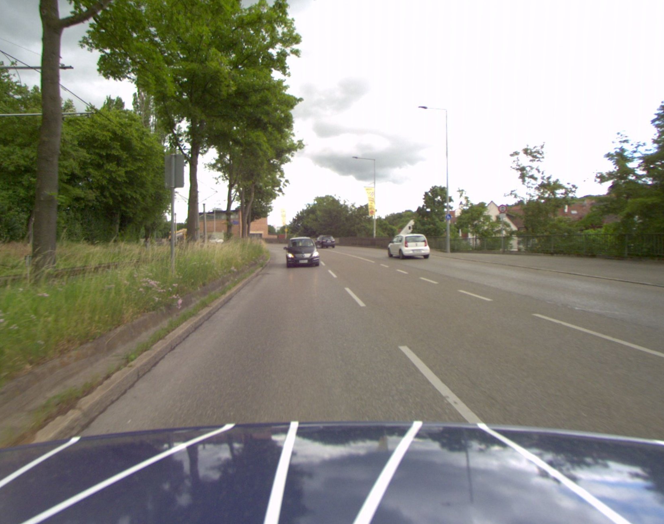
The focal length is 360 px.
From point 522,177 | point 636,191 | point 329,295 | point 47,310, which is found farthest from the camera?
point 522,177

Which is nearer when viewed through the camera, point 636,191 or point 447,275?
point 447,275

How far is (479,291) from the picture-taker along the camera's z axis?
1070 centimetres

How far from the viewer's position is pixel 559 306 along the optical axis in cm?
853

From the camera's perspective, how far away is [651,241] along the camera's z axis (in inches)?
665

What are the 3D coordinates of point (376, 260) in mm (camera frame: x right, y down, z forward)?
(2630, -154, 23054)

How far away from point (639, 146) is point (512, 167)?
32.9 ft

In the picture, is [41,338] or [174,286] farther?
[174,286]

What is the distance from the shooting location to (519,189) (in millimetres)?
29828

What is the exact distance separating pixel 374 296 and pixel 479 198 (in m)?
30.0

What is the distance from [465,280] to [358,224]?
2008 inches

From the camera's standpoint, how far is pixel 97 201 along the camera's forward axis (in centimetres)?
2978

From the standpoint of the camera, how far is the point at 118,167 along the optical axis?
3443 centimetres

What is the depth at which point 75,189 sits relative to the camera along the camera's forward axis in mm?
25406

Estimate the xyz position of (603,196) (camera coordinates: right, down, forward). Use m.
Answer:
(15.18, -3.80, 22.24)

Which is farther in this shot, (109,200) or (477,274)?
(109,200)

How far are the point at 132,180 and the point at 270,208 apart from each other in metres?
15.8

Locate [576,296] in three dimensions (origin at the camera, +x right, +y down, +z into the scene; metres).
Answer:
(5.83, 0.81, 9.57)

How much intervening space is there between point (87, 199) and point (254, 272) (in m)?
22.1

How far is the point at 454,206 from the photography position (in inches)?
1746

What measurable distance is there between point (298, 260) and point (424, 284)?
7.93m

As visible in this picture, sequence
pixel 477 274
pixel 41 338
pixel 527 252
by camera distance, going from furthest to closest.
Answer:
pixel 527 252, pixel 477 274, pixel 41 338

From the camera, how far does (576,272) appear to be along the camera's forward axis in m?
14.2
